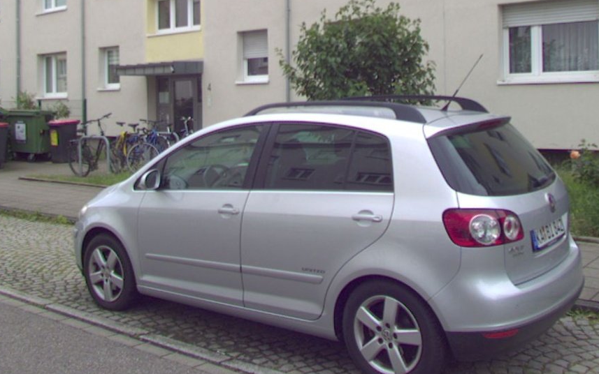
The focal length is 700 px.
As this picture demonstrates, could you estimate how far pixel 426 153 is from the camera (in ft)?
13.0

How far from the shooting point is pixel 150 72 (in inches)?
680

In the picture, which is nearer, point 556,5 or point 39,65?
point 556,5

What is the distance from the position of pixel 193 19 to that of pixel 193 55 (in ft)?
3.61

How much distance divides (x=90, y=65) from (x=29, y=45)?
3.47 m

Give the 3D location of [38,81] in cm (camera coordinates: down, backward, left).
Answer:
(-339, -2241, 863)

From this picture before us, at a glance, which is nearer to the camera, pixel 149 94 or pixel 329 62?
pixel 329 62

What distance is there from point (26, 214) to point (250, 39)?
825 cm

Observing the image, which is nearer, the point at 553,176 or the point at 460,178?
the point at 460,178

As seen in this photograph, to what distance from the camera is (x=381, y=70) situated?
10.5 metres

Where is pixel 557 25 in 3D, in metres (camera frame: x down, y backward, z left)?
(-2.84, -12.56, -4.63)

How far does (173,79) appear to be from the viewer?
1860cm

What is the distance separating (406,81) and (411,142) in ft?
23.3

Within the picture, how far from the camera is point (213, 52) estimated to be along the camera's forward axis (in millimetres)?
17184

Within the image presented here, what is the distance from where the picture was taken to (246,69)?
1688 cm

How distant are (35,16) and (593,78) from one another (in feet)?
56.9

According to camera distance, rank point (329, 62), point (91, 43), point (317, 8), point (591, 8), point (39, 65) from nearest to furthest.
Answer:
point (329, 62) < point (591, 8) < point (317, 8) < point (91, 43) < point (39, 65)

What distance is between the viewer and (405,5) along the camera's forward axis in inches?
542

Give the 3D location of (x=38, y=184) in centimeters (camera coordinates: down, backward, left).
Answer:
(-5, -1312, 498)

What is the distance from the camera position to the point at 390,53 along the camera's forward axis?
10488 mm

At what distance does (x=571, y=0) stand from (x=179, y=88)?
447 inches

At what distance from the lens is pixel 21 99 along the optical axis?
903 inches

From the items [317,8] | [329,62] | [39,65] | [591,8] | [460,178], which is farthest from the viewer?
[39,65]
